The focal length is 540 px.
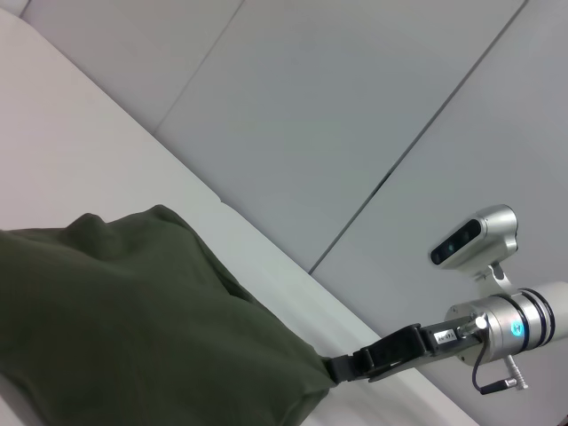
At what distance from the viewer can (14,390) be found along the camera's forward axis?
0.295 m

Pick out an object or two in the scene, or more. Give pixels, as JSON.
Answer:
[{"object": "fabric", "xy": [134, 311]}]

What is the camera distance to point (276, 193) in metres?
0.900

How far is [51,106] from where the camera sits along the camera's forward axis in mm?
721

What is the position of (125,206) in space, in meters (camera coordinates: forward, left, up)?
(0.585, 0.164, 0.011)

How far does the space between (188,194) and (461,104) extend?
16.75 inches

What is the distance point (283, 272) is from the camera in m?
0.778

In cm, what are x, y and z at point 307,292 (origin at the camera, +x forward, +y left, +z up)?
(76.9, -4.2, -10.8)

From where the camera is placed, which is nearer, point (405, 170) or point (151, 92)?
point (405, 170)

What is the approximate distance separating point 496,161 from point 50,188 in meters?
0.600

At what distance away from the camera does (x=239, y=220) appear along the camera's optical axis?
86.5 centimetres

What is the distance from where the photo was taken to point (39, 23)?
1.070 meters

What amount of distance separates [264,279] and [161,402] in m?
0.365

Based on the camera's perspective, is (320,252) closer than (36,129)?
No

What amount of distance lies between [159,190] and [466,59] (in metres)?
0.487

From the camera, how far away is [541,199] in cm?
76.6

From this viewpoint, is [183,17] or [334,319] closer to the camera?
[334,319]

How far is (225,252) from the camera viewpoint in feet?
2.227
